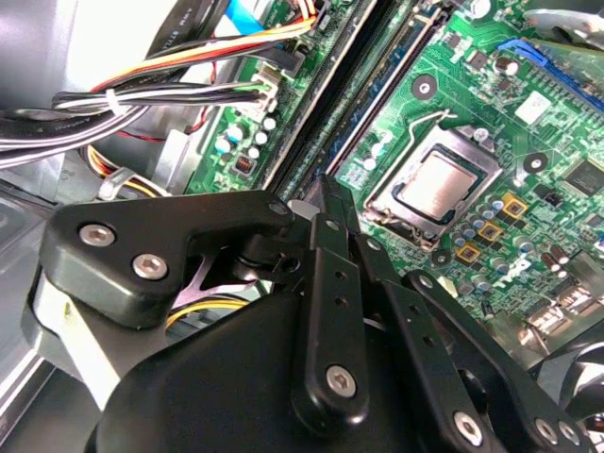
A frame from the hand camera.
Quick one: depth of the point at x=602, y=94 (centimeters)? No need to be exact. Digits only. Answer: 15
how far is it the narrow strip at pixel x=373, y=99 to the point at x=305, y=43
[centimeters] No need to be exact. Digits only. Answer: 4
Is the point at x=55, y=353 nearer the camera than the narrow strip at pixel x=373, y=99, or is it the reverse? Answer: point at x=55, y=353
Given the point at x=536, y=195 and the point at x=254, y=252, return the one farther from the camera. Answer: point at x=536, y=195
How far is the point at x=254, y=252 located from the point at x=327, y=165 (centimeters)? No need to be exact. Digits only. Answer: 10
